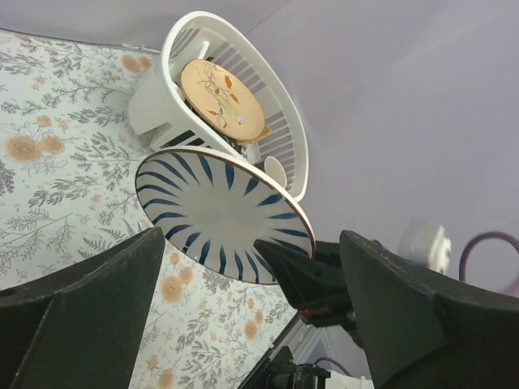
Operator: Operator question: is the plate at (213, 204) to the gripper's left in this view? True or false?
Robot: True
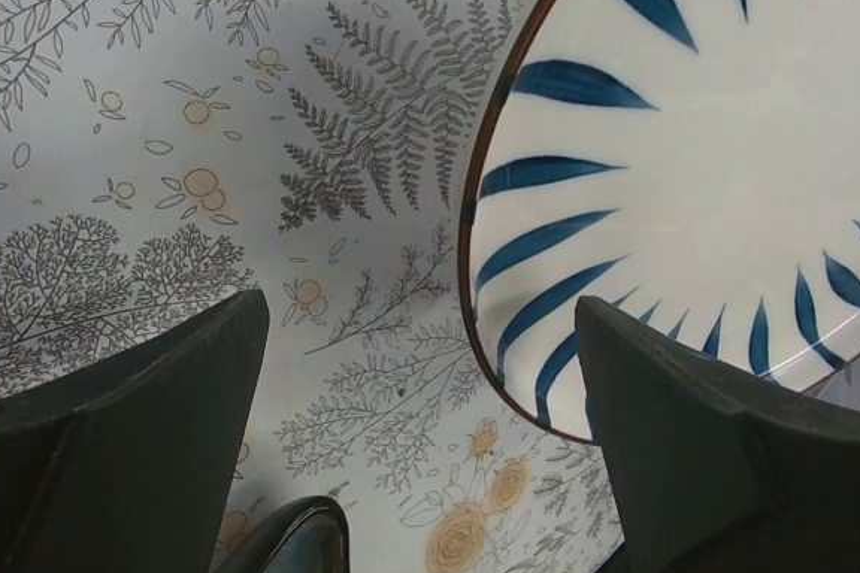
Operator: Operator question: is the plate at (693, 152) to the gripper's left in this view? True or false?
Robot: False
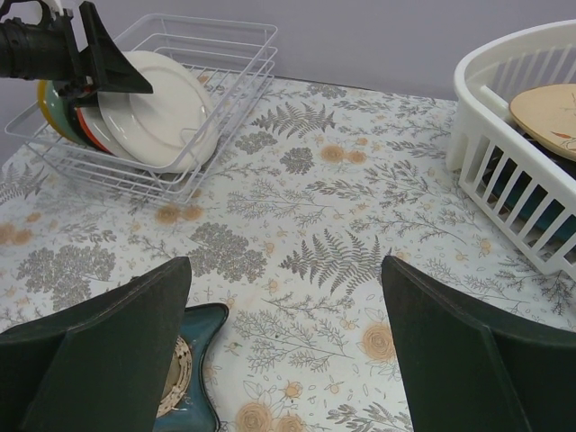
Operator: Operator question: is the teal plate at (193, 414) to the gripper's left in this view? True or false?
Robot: True
